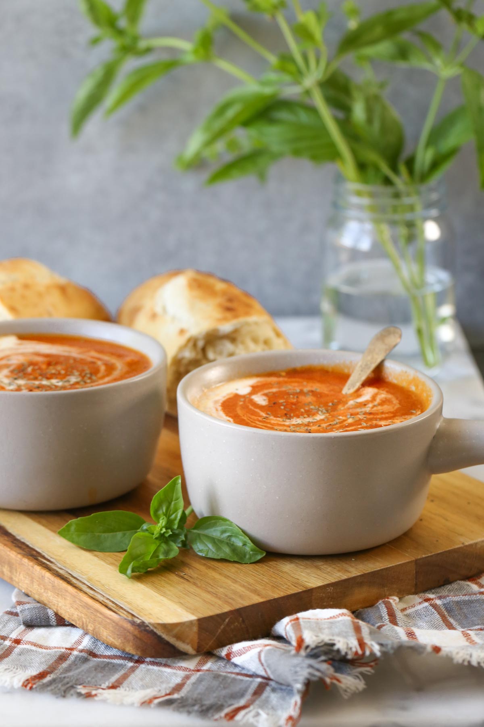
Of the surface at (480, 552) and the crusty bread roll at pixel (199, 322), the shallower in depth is the surface at (480, 552).
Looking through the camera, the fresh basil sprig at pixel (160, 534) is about 0.618 m away.
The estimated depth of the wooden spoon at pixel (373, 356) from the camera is 0.680 m.
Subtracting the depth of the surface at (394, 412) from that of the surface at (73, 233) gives 0.404 m.
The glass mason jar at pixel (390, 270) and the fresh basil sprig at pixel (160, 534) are 0.362 m apart.
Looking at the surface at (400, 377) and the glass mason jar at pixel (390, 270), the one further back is the glass mason jar at pixel (390, 270).
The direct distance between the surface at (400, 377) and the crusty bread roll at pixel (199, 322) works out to 0.161 m.
